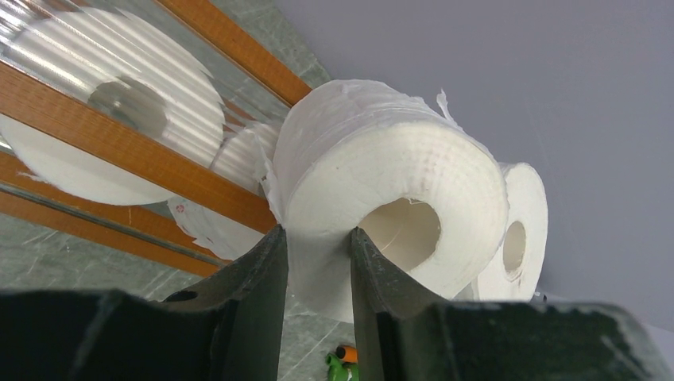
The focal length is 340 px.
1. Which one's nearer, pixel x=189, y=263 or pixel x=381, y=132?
pixel x=381, y=132
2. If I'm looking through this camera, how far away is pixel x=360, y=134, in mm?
124
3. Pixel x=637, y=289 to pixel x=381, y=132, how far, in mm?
793
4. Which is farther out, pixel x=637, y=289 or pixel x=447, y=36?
pixel x=637, y=289
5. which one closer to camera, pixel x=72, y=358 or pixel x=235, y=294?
pixel x=72, y=358
